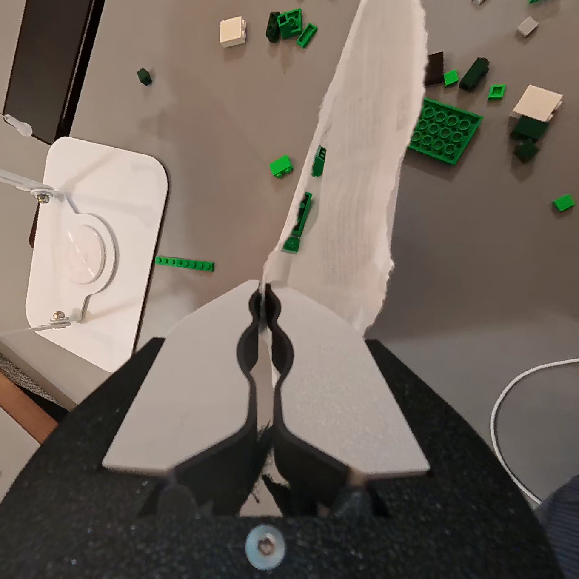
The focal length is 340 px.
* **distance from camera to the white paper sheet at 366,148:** 11.8 cm
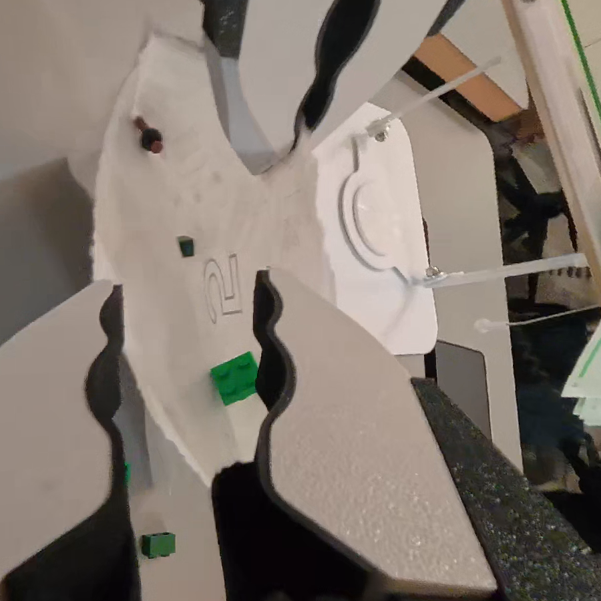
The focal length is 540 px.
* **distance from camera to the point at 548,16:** 33.5 cm
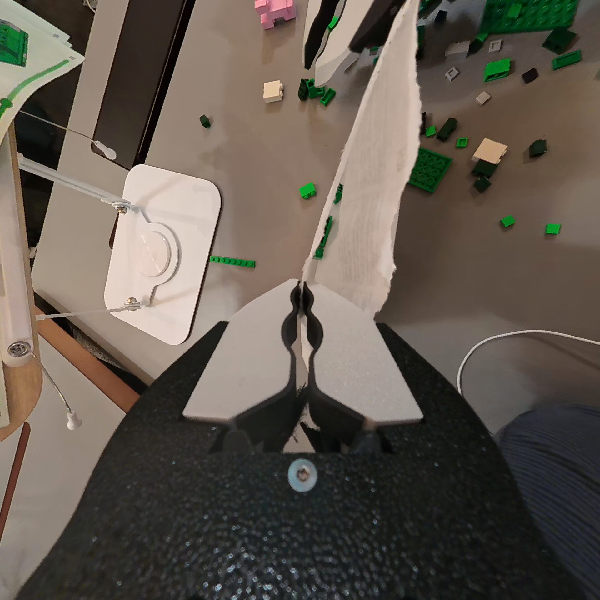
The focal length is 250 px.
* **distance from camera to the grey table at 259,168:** 29.9 cm
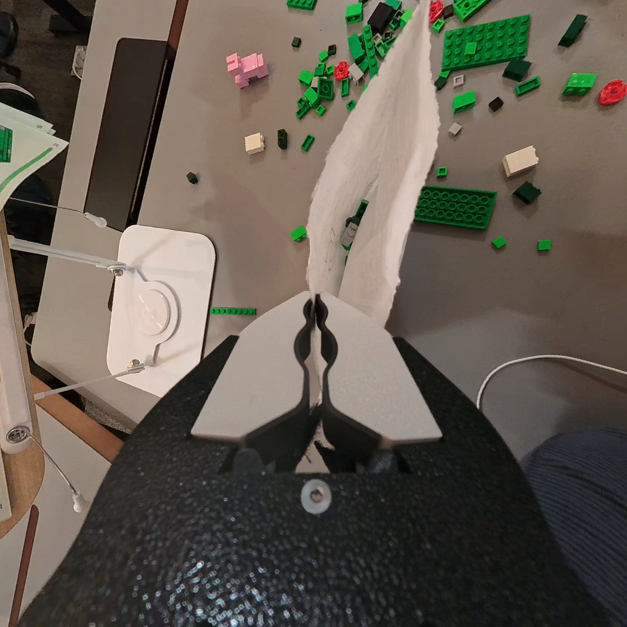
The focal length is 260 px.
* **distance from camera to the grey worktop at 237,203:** 31.9 cm
